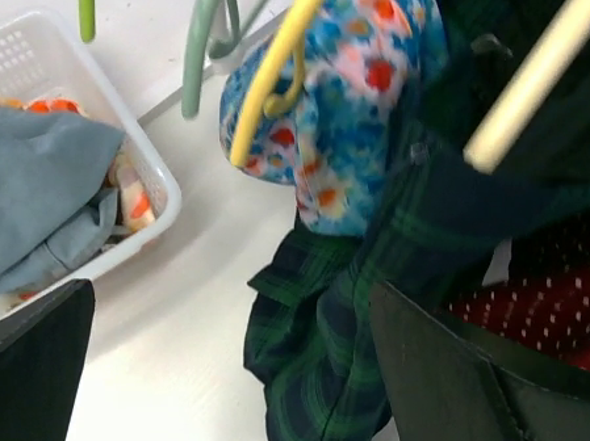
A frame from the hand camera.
is the dark green plaid garment at (443,217) left of the jaws No
